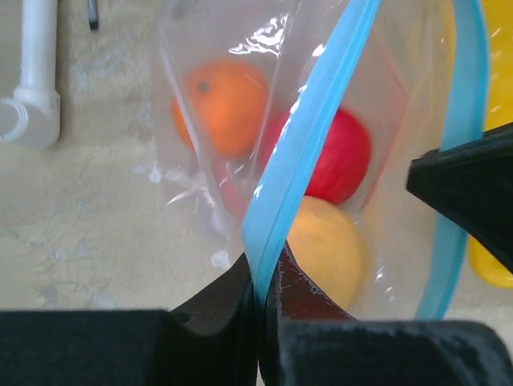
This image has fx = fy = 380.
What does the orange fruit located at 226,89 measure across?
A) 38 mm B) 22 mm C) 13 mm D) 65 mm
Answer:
D) 65 mm
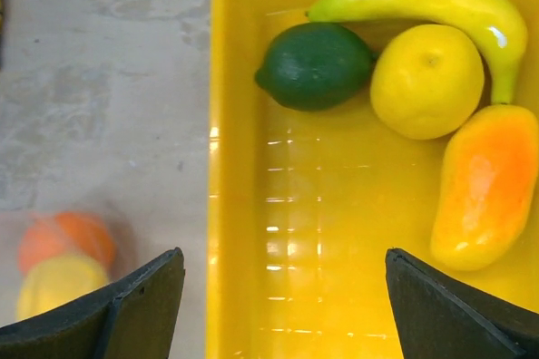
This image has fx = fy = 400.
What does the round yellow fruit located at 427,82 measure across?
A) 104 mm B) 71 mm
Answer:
B) 71 mm
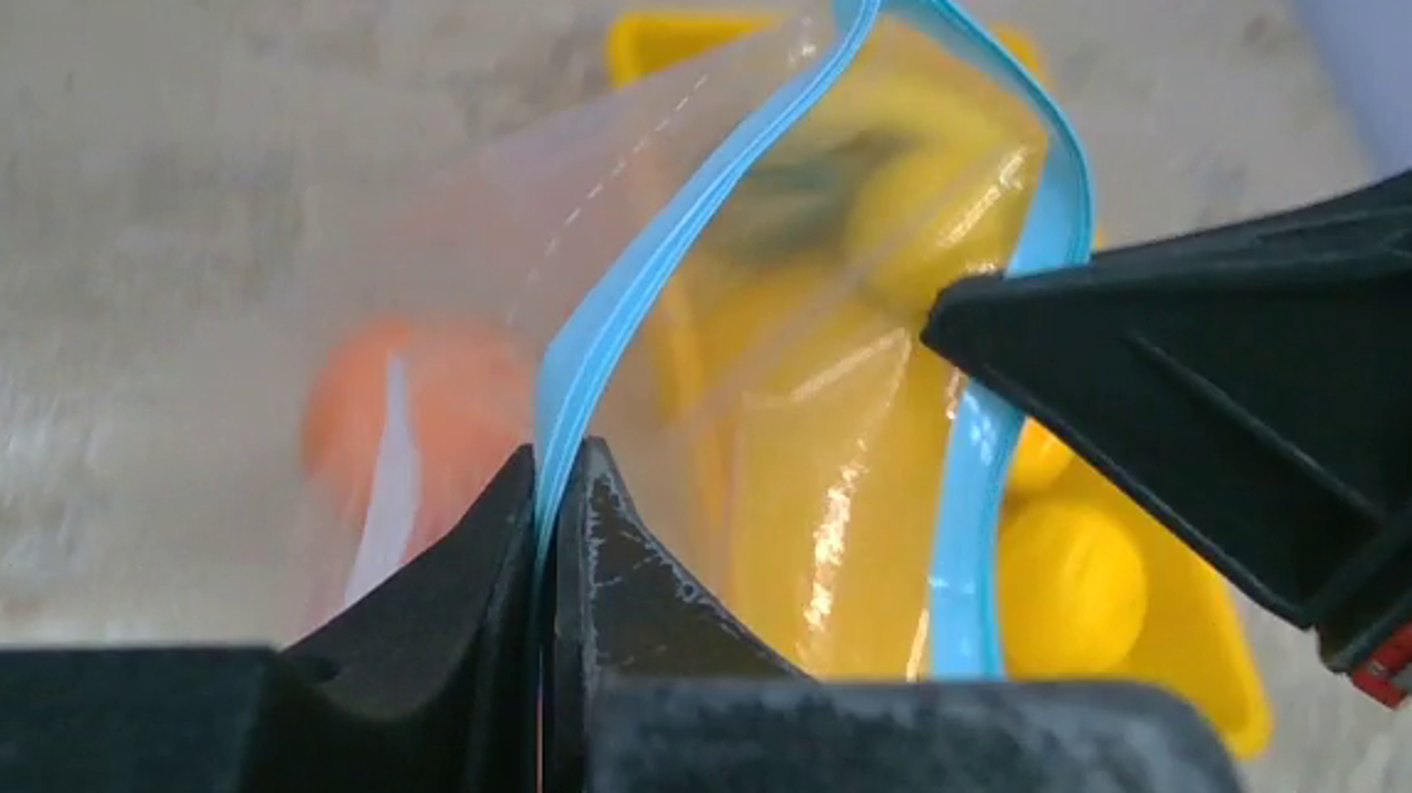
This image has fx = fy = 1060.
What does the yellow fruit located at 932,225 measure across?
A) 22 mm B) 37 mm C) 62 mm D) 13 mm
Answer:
B) 37 mm
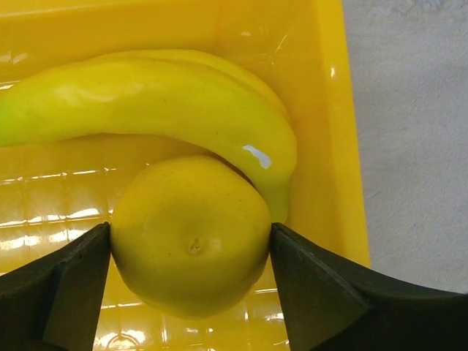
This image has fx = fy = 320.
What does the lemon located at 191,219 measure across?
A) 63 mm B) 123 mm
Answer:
A) 63 mm
